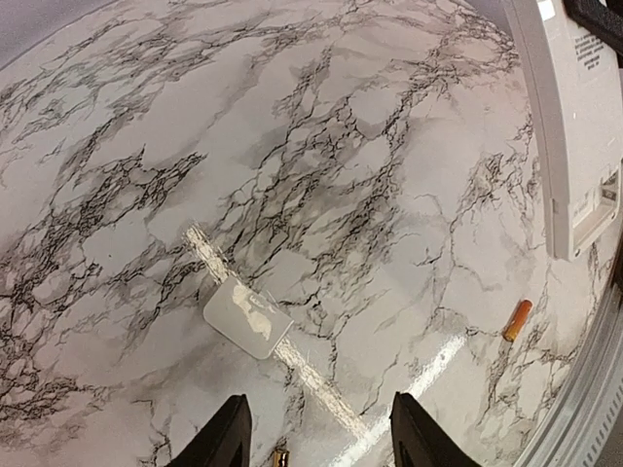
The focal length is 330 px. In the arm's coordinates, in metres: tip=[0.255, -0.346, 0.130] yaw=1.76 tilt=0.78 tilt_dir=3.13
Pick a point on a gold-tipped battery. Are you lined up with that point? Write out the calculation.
Gold-tipped battery: at (284, 454)
Going straight down, the gripper lands at: (287, 379)
Error right in the image ≈ -0.003 m
Error up in the image ≈ -0.053 m
Image right, in the arm's axes = (cos(yaw), sin(yaw)) = (cos(1.76), sin(1.76)) = (-0.188, 0.982)
Image up, in the arm's axes = (-sin(yaw), cos(yaw)) = (-0.982, -0.188)
Move = error right * image right + error up * image up = -0.003 * (-0.188, 0.982) + (-0.053) * (-0.982, -0.188) = (0.053, 0.007) m
New position = tip + move = (0.255, -0.346) + (0.053, 0.007) = (0.308, -0.339) m
Length of the move = sqrt(0.053^2 + 0.007^2) = 0.053 m
Lined up (within 0.02 m)? 0.053 >= 0.02, so no
